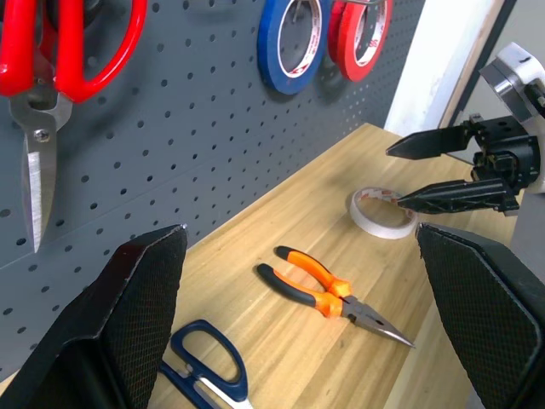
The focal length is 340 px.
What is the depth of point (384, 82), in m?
0.600
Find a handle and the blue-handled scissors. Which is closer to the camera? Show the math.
Handle: at (326, 302), depth ~ 30.3 cm
Blue-handled scissors: at (233, 392), depth ~ 24.3 cm
Depths: 24.3 < 30.3
Closer to the camera: blue-handled scissors
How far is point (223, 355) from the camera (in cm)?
26.6
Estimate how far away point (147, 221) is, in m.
0.282
